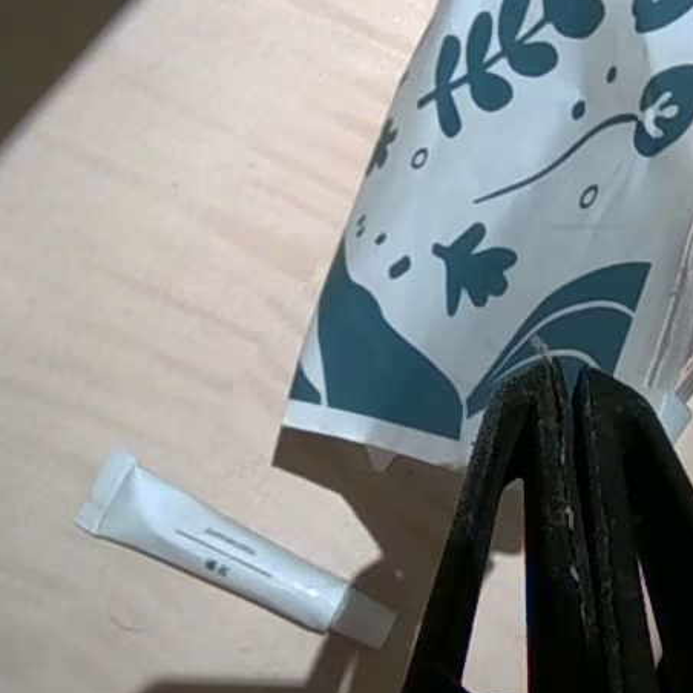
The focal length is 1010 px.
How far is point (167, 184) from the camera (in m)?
0.245
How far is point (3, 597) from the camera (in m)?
0.213
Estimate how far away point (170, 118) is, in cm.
24.9
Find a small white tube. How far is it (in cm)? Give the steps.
Position in the image: (233, 563)
Edge pixels: (93, 485), (379, 646)
Size in pixels = √((379 - 93)² + (646 - 485)²) = 328 px
Physical size ≈ 7.3 cm
Distance = focal length × physical size / size in pixels = 1010 × 7.3 / 328 = 22.5 cm
